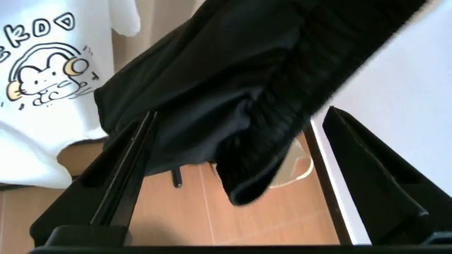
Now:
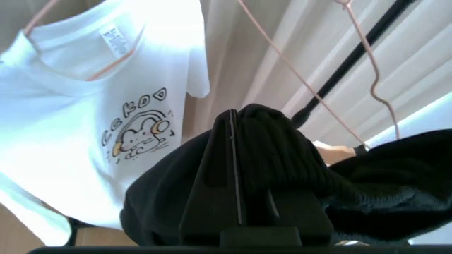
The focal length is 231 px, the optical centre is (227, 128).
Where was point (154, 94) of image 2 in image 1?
[55, 20]
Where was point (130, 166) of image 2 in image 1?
[44, 114]
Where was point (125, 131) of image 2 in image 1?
[21, 67]
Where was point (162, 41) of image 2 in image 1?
out of view
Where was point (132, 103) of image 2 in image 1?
[21, 27]
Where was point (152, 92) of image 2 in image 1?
[52, 17]
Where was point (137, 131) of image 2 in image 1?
[42, 69]
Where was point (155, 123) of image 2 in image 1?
[67, 60]
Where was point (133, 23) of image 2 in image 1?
out of view
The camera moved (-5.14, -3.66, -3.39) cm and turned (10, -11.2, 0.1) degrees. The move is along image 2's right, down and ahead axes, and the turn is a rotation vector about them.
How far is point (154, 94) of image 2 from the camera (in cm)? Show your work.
In image 1: (55, 20)
Lens distortion: too large to triangulate
Depth ~ 48.5 cm
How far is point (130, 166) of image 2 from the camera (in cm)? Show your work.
In image 1: (44, 114)
Lens distortion: too large to triangulate
Depth ~ 64.8 cm
